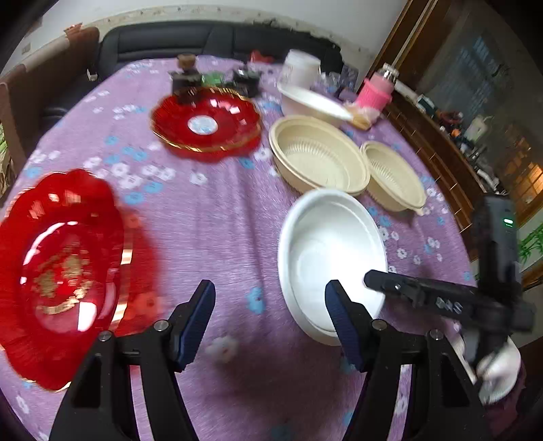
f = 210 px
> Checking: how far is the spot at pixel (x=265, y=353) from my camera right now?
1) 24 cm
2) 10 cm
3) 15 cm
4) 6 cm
3
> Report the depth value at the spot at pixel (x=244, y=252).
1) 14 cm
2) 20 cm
2
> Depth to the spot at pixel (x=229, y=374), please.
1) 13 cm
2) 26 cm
1
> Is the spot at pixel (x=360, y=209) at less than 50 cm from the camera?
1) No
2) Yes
2
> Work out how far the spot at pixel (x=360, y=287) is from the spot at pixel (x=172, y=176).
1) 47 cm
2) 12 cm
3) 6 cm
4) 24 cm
4
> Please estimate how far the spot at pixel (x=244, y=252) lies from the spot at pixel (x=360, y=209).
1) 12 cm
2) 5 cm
1
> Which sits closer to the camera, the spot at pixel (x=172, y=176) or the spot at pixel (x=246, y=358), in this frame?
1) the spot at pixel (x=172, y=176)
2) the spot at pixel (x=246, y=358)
2
